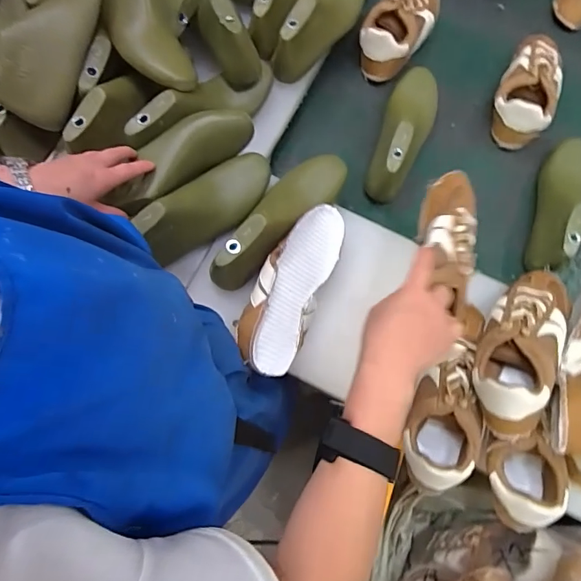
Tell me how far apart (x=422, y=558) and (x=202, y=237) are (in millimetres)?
546

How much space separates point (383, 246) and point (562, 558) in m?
0.431

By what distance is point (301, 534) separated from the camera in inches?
12.59

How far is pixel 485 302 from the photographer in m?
0.615

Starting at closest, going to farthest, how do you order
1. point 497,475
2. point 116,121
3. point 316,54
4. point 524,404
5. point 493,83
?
point 524,404 < point 497,475 < point 116,121 < point 316,54 < point 493,83

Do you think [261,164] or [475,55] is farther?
[475,55]

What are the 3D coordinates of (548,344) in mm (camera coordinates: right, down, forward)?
(299, 63, 511)

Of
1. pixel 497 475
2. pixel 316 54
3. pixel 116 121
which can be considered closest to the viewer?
pixel 497 475

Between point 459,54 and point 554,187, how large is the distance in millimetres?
299

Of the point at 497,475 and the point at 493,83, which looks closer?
the point at 497,475

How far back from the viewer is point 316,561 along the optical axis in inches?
12.07

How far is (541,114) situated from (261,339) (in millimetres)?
557

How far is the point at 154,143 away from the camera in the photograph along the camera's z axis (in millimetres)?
565

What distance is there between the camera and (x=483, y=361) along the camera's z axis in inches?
20.79

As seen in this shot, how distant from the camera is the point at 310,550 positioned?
312mm

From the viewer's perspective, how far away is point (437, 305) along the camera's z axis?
0.404 meters

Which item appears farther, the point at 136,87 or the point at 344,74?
the point at 344,74

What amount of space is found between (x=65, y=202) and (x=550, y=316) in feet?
1.748

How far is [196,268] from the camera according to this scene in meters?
0.606

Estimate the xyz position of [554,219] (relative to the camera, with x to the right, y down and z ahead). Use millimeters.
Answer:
(381, -103, 637)

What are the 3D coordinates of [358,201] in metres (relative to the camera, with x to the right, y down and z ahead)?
(0.107, -0.139, 0.690)

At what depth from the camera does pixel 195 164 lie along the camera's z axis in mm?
590

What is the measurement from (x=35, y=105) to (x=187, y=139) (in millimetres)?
189
